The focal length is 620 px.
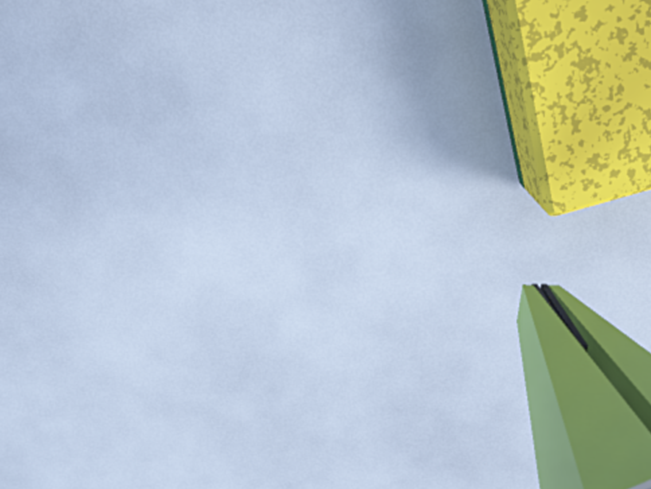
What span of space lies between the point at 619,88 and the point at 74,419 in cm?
23.0

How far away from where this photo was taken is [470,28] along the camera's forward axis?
0.190 m

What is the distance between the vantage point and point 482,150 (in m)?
0.205

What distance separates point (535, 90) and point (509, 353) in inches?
4.29

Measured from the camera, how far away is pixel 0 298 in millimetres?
228

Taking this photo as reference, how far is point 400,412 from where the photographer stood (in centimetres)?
24.9

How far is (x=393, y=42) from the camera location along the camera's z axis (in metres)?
0.191

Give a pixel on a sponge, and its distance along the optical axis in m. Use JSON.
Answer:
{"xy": [619, 31], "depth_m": 0.162}

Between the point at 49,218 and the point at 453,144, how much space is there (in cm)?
14.2

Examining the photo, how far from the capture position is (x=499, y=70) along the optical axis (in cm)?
19.0

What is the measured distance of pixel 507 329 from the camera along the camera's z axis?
233 millimetres

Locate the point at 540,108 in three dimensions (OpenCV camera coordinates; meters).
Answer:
(0.058, -0.037, 0.170)

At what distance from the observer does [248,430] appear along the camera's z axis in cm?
25.3

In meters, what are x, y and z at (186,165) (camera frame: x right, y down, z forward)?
(-0.047, -0.027, 0.207)
